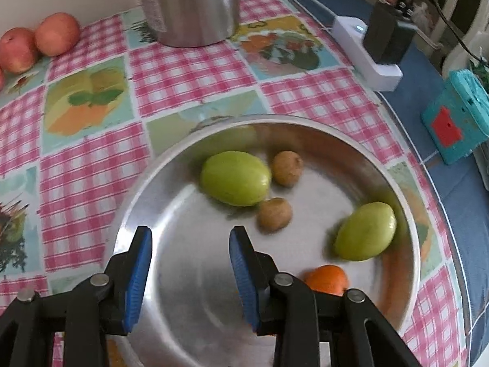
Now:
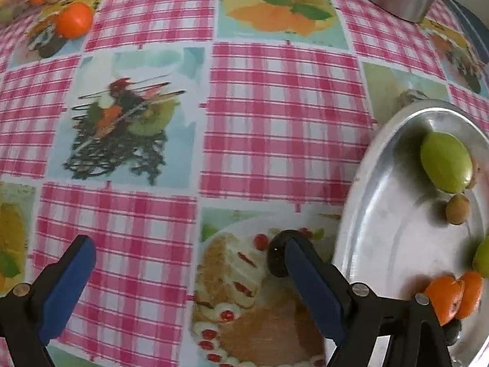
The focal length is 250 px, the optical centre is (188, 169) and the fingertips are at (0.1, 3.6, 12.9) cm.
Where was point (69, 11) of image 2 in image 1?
out of view
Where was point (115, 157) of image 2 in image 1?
[4, 259]
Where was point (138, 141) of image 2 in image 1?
[12, 246]
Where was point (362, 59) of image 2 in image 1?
[147, 120]
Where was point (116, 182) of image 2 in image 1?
[8, 275]
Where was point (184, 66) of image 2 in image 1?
[27, 184]
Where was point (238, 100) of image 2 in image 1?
[56, 201]
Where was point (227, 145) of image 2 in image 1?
[54, 235]
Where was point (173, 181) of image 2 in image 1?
[32, 267]
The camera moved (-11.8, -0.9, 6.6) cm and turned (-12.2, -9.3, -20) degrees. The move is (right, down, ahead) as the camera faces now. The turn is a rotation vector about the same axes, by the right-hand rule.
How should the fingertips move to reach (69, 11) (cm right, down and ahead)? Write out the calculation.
Same point in image 1: out of view, so can't triangulate
Estimated depth ≈ 17.9 cm
Right of the camera ≈ -11.1 cm
Down from the camera ≈ -14.7 cm
Offset = (right, down, depth) - fingertips = (-11.1, -14.7, 17.9) - (0.1, 3.6, 12.9) = (-11.2, -18.3, 5.0) cm
Between the fingers? no
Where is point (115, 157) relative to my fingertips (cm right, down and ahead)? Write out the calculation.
Same point in image 1: (4, 259)
Lens distortion: too large to triangulate
Estimated depth ≈ 16.4 cm
Right of the camera ≈ -5.0 cm
Down from the camera ≈ -0.8 cm
Offset = (right, down, depth) - fingertips = (-5.0, -0.8, 16.4) - (0.1, 3.6, 12.9) = (-5.1, -4.4, 3.5) cm
Between the fingers? no
